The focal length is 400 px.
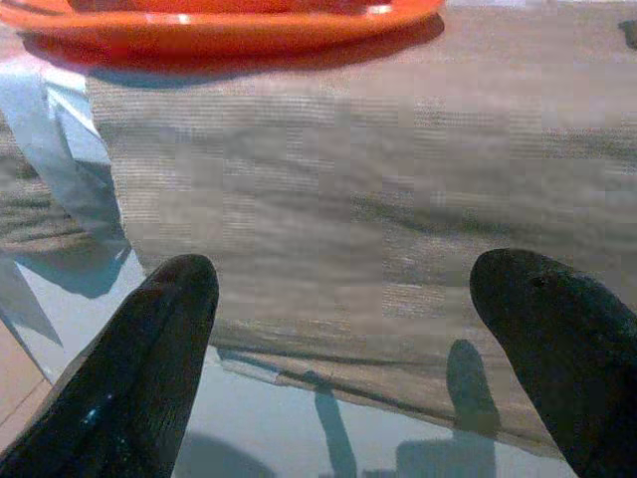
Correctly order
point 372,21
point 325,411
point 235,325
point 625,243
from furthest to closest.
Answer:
point 325,411 > point 235,325 > point 372,21 > point 625,243

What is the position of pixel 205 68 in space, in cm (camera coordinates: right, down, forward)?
(-3.8, -5.6, 13.3)

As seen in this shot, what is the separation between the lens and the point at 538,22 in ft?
0.583

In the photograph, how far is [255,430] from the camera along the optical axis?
0.309 m

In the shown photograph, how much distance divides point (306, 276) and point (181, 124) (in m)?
0.073

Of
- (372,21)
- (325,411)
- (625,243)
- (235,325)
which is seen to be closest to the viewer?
(625,243)

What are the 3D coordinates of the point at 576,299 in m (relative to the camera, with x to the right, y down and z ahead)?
(0.045, 0.012, 0.069)

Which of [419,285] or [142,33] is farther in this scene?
[419,285]

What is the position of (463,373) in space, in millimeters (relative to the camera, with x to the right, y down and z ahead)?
(64, 62, 174)

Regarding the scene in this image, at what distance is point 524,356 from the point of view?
8.3 centimetres

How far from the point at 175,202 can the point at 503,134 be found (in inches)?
4.55

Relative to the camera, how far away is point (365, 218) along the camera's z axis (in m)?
0.138

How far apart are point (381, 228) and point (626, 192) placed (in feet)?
0.231

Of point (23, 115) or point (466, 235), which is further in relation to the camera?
point (23, 115)

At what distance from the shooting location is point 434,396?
191mm

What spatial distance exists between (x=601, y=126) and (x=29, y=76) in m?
0.189

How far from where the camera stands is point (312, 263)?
156 millimetres

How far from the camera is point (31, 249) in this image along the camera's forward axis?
20.7cm

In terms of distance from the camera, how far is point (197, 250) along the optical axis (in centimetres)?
16.2

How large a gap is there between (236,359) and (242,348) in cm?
3.8

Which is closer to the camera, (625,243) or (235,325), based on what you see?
(625,243)

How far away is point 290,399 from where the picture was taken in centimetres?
26.0
